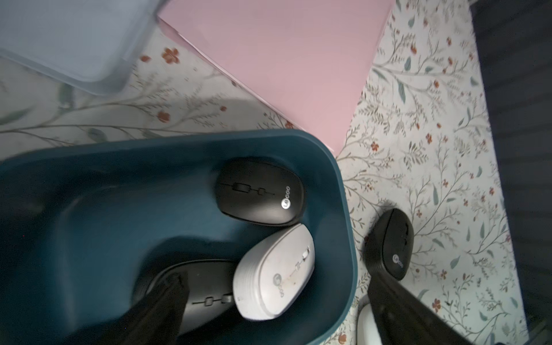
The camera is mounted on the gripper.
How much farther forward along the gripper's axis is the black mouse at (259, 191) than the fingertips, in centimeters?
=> 9.4
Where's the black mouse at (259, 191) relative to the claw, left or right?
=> left
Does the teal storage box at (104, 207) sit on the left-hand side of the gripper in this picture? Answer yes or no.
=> yes
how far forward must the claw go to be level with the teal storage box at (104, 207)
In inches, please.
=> 2.7
